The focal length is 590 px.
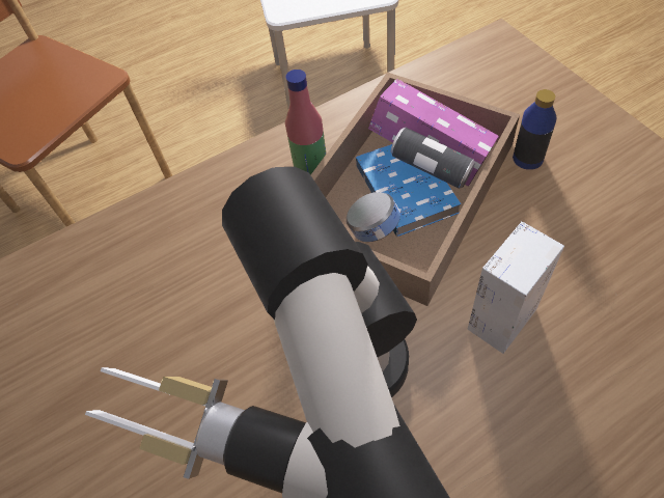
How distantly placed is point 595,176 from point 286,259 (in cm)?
74.4

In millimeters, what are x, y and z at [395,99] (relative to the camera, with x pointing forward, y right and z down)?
(997, 108, -253)

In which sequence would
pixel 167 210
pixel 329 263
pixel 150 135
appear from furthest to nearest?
pixel 150 135 > pixel 167 210 > pixel 329 263

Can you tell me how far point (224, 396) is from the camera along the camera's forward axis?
0.861 m

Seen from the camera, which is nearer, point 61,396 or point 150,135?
point 61,396

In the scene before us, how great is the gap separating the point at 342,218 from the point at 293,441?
1.819 feet

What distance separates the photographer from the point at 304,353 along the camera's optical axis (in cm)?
50.5

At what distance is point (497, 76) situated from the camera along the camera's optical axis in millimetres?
1189

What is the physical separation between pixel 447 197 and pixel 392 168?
11.3cm

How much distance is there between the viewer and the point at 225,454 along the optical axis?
0.518 meters

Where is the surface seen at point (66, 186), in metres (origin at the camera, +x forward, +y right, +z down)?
(2.195, -0.955, -0.227)

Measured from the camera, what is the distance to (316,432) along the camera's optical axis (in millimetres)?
498

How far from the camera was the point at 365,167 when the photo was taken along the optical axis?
3.422ft

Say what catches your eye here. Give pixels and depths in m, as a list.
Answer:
- box [431,122]: 0.980 m
- bottle [535,132]: 0.973 m
- can [372,217]: 0.932 m
- book [408,190]: 1.007 m

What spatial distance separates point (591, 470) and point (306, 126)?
641 millimetres

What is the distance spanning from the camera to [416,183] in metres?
1.015

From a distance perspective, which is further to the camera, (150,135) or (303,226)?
(150,135)

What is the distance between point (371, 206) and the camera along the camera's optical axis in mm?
951
